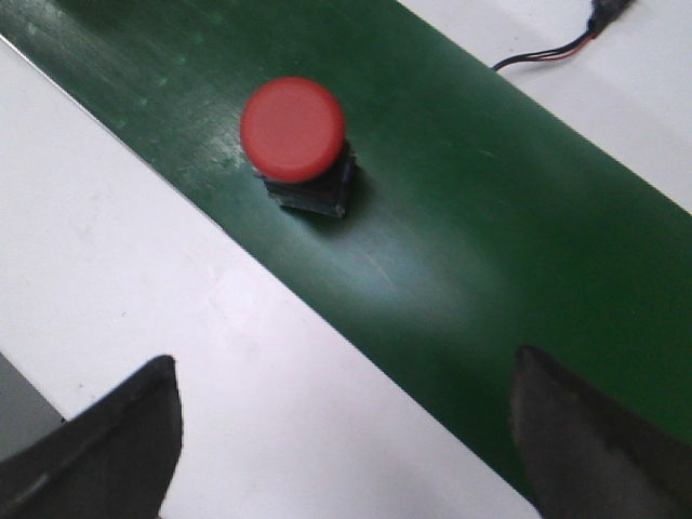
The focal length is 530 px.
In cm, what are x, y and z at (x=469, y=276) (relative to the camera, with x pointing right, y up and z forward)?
(6.0, -1.4, 25.0)

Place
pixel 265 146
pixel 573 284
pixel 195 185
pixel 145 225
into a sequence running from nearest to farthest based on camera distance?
pixel 265 146, pixel 573 284, pixel 195 185, pixel 145 225

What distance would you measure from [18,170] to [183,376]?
17.2cm

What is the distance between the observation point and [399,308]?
0.25 m

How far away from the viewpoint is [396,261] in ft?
0.83

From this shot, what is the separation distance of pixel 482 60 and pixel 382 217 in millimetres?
141

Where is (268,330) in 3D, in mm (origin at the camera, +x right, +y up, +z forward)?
(-45, -51, 324)

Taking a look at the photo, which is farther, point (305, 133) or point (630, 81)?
point (630, 81)

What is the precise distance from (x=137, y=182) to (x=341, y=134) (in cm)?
19.5

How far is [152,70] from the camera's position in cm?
27.7

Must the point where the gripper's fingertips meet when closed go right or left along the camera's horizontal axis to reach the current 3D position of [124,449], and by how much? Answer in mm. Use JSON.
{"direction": "left", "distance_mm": 38}

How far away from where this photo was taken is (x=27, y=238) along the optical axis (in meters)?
0.34

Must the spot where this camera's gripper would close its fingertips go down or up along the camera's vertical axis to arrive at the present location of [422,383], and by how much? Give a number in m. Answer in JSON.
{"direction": "down", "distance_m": 0.031}

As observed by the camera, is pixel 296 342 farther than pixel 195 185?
Yes

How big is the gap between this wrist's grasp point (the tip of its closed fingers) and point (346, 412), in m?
0.21

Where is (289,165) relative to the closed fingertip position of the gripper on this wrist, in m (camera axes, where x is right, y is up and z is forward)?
(-0.022, 0.061, 0.077)

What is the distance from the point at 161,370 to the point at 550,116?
22.3 cm

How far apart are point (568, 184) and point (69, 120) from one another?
1.001 feet

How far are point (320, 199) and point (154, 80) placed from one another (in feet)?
0.40

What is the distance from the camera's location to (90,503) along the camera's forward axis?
0.248ft

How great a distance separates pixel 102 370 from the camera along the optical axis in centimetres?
32.7

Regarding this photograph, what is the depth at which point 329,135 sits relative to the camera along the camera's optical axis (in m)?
0.20

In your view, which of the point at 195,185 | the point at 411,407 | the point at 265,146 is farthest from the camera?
the point at 411,407

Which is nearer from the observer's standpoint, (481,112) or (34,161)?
(481,112)

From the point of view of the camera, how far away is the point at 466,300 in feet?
0.81

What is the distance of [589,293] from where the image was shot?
0.24 metres

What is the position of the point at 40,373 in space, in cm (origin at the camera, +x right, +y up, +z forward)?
(-18.4, -7.7, 32.7)
